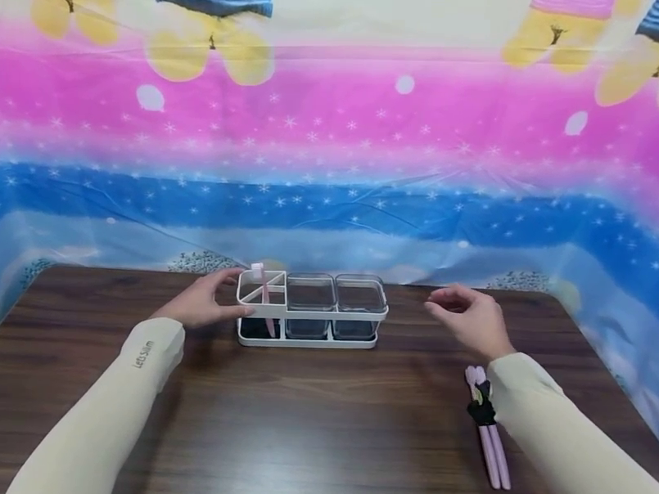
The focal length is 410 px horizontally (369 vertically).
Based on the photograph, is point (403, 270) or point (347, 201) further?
point (403, 270)

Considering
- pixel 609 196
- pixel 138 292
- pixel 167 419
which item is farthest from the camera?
pixel 609 196

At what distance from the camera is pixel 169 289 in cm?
71.6

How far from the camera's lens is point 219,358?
622 millimetres

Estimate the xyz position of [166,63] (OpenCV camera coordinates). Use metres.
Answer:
(-0.219, -0.273, 0.531)

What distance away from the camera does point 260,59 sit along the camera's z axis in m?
0.55

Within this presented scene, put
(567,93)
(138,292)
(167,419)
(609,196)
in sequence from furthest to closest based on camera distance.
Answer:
(609,196) > (138,292) > (567,93) > (167,419)

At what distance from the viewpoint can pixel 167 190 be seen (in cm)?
64.8

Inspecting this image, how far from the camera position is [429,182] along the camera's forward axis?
0.71 m

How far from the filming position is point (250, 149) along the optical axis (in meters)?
0.62

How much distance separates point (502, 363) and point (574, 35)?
0.49 metres

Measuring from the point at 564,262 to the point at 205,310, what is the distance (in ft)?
2.27

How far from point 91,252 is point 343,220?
1.554 ft

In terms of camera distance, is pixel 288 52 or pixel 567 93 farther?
pixel 567 93

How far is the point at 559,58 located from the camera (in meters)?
0.60

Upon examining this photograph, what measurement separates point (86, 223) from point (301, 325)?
1.414 ft

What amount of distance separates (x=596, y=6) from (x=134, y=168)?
2.220 ft

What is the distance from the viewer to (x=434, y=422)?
1.971 feet

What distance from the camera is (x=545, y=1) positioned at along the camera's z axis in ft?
1.86

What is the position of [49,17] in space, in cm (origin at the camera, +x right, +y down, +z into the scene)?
(-35.6, -32.6, 48.9)

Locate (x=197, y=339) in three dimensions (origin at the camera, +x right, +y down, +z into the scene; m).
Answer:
(-0.215, 0.167, 0.643)

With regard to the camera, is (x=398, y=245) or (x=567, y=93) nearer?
(x=567, y=93)

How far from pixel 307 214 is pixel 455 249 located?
0.28m
